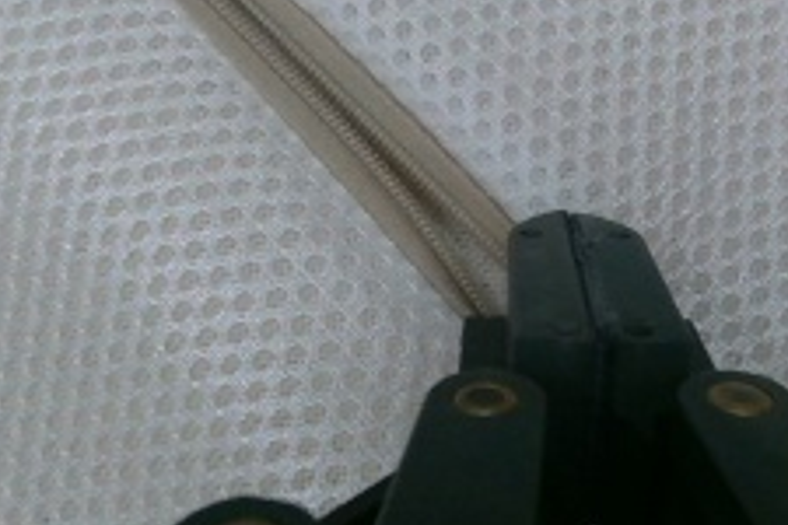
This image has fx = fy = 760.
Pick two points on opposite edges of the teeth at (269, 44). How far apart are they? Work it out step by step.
Physical size ≈ 1.4 cm
Edges: (242, 70), (306, 10)
Size in pixels = √((306 - 242)² + (70 - 10)²) = 88 px
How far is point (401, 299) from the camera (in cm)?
9.9
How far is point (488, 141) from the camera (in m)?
0.106
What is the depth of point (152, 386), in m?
0.117
